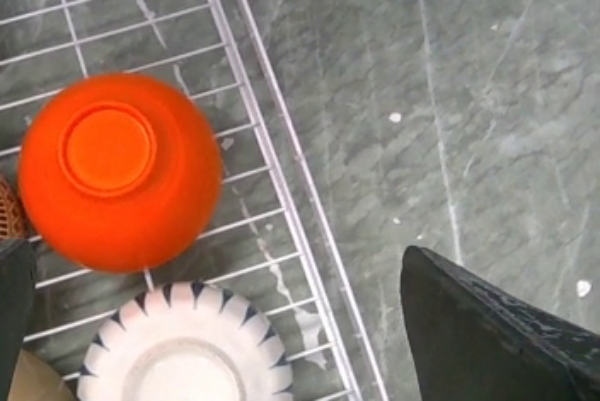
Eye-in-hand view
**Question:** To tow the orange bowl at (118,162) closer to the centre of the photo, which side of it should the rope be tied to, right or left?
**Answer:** right

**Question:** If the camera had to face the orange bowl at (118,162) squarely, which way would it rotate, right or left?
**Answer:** left

